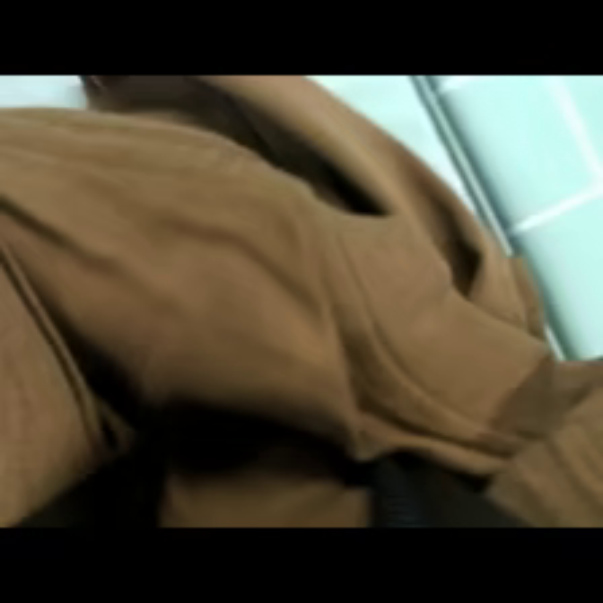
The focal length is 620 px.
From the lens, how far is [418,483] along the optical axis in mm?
158

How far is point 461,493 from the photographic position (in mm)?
149
